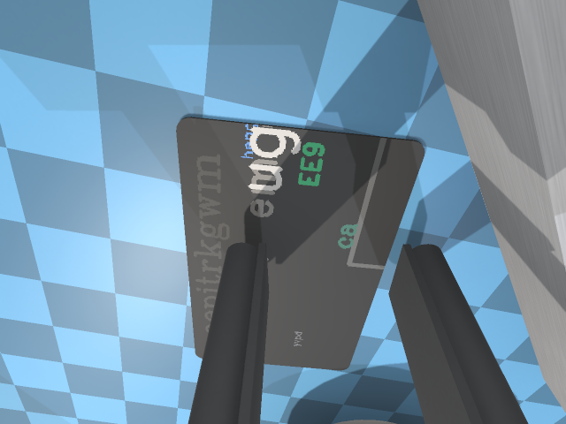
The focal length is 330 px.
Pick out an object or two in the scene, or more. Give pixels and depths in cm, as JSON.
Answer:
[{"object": "card", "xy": [303, 221], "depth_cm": 8.2}]

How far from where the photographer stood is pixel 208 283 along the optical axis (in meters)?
0.096

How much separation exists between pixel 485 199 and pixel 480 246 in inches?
0.63

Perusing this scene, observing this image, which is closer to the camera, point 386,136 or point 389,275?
point 386,136

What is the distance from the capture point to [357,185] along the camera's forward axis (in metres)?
0.076

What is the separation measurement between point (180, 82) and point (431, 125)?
0.171 feet

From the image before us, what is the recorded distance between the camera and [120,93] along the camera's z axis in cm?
6.7

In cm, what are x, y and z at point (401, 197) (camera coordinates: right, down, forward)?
(2.8, -0.3, 7.8)

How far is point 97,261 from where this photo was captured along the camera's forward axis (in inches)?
3.67

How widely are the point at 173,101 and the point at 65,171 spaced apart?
33mm

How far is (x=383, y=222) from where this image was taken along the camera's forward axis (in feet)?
0.268

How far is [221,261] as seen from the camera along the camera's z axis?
0.297 feet

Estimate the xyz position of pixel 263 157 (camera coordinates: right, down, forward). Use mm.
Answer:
(-4, -12, 73)

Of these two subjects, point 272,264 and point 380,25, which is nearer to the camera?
point 380,25

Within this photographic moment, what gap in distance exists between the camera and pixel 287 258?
0.089 meters

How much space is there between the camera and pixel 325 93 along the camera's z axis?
66mm
